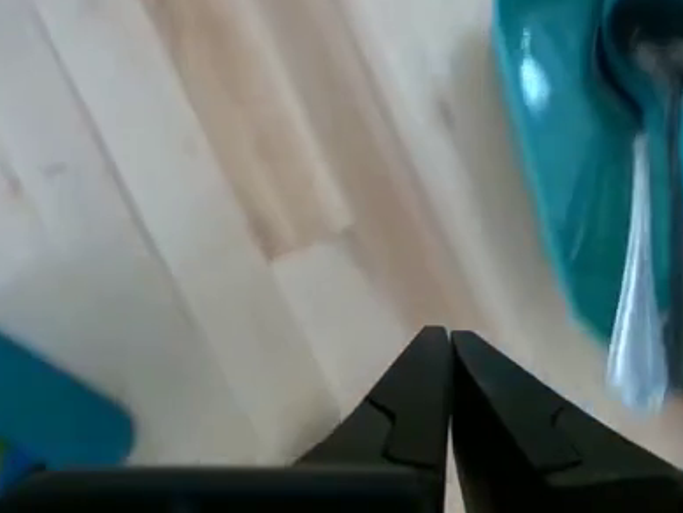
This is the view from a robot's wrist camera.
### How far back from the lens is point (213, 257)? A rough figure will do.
27 cm

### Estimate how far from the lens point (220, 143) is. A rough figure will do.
26 cm

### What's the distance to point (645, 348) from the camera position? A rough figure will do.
20 cm

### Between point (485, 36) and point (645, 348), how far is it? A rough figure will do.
15 cm

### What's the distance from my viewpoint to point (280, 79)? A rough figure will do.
26 cm

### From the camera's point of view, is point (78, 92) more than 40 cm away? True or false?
false

